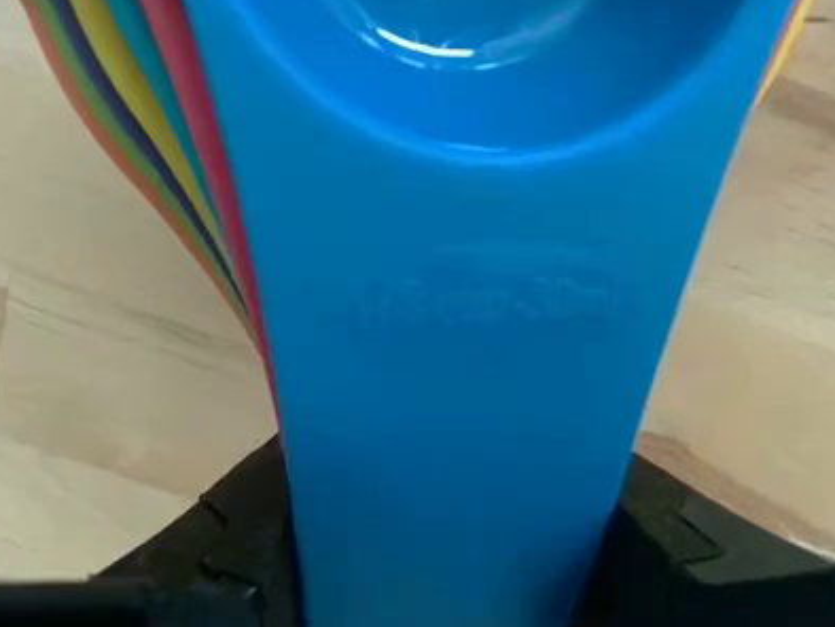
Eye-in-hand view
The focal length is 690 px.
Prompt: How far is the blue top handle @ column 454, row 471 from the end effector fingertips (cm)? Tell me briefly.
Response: I'd put it at 3.8 cm.

